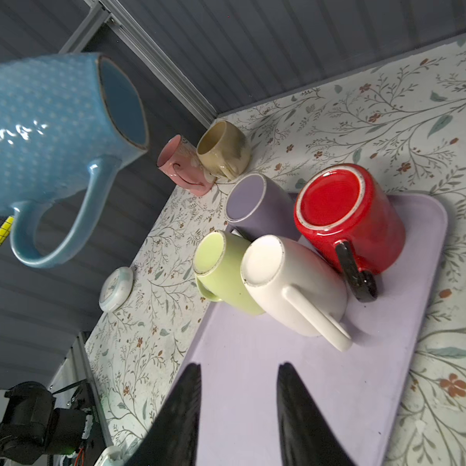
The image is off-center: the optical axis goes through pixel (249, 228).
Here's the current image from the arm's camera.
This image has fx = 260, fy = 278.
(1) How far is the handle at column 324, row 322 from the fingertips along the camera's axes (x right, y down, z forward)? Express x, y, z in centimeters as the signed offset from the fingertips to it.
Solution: (7.5, 2.8, 13.3)
